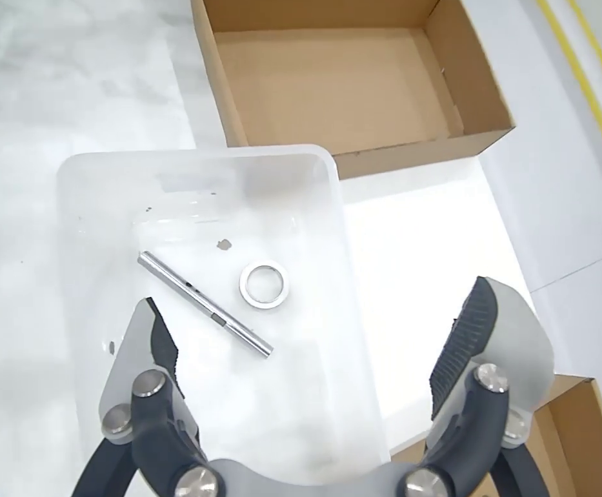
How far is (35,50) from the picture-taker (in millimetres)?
341

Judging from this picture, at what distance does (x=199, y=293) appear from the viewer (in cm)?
29.9

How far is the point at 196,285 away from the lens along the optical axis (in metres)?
0.307

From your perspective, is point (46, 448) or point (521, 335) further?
point (46, 448)

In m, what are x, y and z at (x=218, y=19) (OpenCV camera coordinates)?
(-0.098, -0.265, 0.368)

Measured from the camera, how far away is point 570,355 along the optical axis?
1.080 m

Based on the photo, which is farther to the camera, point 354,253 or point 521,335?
point 354,253

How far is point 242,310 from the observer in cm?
31.1

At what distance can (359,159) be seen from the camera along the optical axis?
13.10 inches

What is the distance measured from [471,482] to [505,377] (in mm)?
26

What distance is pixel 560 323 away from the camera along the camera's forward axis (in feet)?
3.615

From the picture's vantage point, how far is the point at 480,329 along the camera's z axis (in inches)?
3.26

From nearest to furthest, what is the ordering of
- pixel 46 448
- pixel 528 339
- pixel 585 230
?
pixel 528 339, pixel 46 448, pixel 585 230

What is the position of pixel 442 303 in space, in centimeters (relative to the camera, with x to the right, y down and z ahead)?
(16.7, 7.0, 36.0)

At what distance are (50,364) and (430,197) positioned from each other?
0.435 meters

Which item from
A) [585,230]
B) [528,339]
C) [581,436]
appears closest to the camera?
[528,339]

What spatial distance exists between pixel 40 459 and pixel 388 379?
0.323 meters

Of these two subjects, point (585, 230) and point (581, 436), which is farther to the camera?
point (585, 230)

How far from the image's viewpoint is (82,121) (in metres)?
0.332

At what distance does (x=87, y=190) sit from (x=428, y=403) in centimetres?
38.3

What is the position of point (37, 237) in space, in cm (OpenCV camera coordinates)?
(-24.8, -0.9, 29.6)

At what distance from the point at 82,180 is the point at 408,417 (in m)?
0.372

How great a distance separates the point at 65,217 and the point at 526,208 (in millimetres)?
1451
